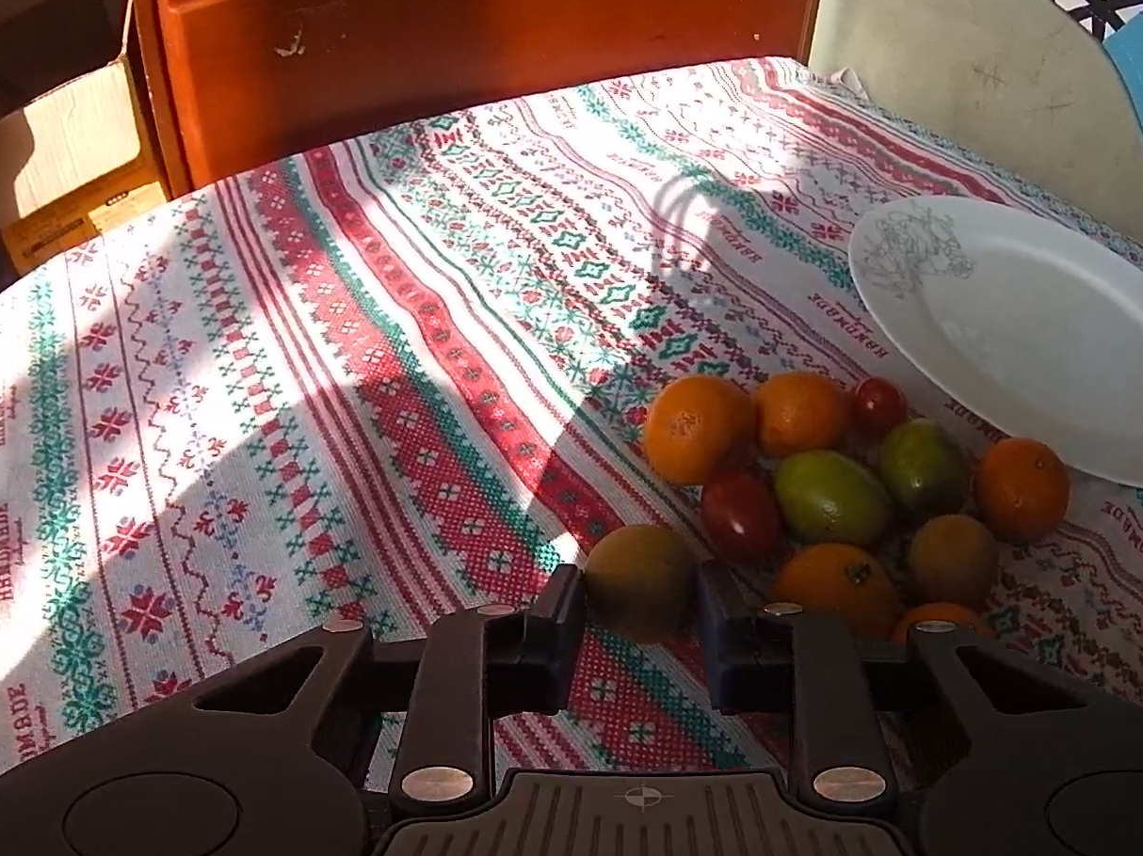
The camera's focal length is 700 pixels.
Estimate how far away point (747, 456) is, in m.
0.19
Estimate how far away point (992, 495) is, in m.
0.19
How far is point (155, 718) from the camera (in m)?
0.06
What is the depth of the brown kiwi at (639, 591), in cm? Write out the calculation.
Actual span ≈ 2.6 cm
Opposite edges: (636, 641), (644, 524)
Apparent span = sqrt((644 - 636)^2 + (641 - 524)^2) = 117 px
Depth = focal length * actual span / apparent span = 700 * 2.6 / 117 = 15.6 cm
